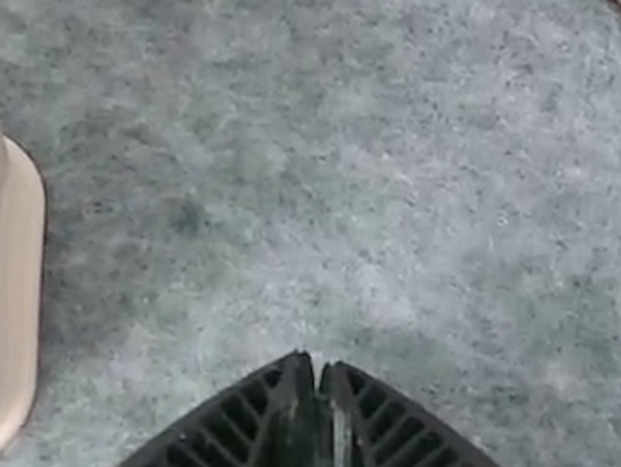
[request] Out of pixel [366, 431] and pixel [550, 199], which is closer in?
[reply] Pixel [366, 431]
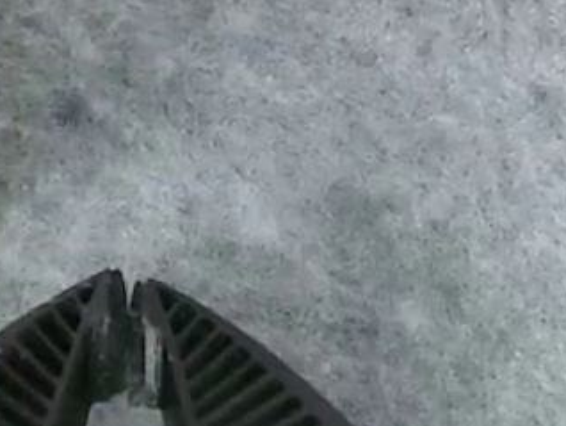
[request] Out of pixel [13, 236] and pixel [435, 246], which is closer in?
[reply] Pixel [13, 236]
